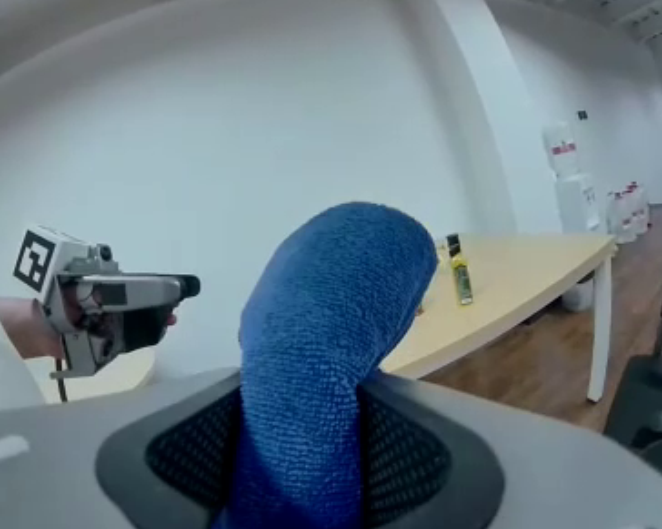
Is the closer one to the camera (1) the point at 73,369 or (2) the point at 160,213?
(1) the point at 73,369

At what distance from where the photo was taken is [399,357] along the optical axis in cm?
60.3

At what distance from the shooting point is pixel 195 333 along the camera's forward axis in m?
1.334

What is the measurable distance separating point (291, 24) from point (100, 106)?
1.227m

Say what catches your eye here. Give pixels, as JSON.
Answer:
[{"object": "blue cloth", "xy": [324, 320]}]

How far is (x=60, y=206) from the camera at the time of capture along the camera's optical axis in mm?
1050

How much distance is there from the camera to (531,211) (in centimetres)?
160.8

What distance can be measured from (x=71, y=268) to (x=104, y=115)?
152.2 cm

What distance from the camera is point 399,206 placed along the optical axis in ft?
5.209

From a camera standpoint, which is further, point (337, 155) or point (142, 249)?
point (337, 155)

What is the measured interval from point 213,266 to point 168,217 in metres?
0.349

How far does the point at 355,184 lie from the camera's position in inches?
58.85

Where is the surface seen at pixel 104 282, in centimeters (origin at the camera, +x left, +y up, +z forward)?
(20.5, -2.1, 20.3)

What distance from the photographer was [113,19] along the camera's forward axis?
0.912 meters

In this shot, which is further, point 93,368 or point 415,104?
point 415,104

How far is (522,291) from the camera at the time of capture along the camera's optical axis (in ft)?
2.323

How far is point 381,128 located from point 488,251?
3.040ft

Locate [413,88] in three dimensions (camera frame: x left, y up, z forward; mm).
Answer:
(-563, 1129, 1551)
